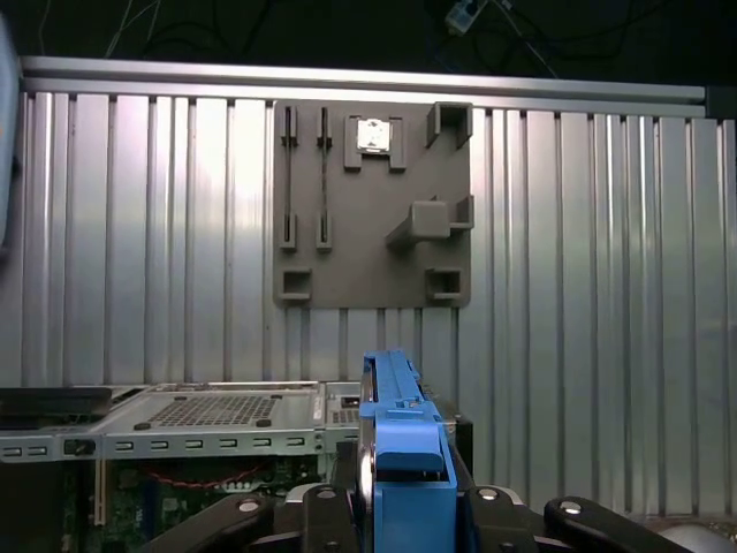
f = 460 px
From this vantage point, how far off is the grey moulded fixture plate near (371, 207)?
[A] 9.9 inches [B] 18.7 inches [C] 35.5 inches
B
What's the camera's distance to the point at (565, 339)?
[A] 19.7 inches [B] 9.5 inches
A
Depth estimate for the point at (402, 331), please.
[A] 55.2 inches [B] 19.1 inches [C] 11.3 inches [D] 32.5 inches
B
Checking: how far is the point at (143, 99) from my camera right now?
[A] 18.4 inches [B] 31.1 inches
A
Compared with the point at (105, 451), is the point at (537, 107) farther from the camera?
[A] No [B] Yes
B
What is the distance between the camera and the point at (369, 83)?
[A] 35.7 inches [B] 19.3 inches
B
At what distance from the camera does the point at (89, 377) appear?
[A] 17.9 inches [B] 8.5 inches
A
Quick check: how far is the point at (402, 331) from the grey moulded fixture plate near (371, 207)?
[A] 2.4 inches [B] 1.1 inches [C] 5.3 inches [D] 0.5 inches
C
